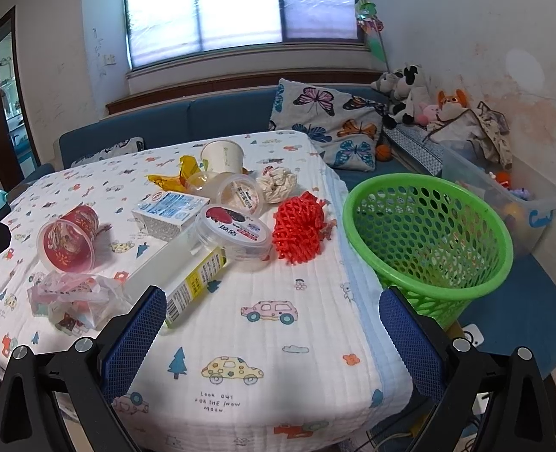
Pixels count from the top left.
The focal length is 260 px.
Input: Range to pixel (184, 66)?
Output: 68.8 inches
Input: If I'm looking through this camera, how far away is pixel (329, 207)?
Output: 14.8 inches
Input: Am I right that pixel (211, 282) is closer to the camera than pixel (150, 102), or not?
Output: yes
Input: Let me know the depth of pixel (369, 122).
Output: 49.0 inches
